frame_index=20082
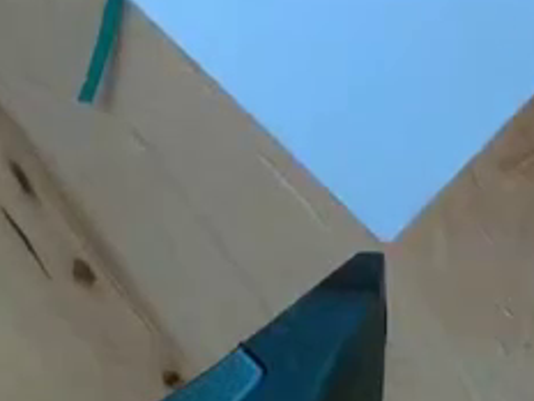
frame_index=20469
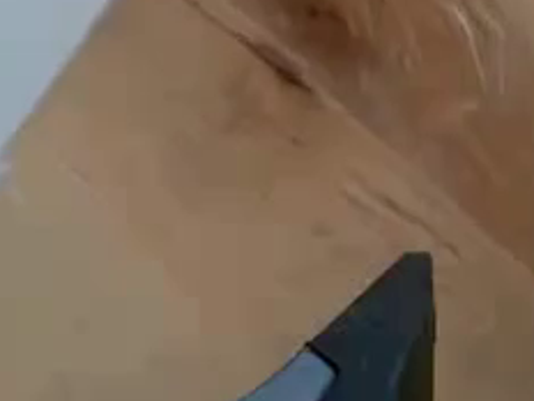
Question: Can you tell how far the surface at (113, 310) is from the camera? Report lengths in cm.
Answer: 14.1 centimeters

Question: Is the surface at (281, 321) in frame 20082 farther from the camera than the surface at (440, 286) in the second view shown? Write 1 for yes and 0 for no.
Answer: 0

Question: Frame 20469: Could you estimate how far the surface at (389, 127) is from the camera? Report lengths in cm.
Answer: 12.2 centimeters

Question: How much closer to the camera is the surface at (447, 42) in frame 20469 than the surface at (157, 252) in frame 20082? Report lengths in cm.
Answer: 3.3 centimeters

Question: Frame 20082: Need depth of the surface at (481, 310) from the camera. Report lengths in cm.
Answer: 13.3 centimeters

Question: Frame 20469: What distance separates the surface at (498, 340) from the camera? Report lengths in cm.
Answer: 13.0 centimeters

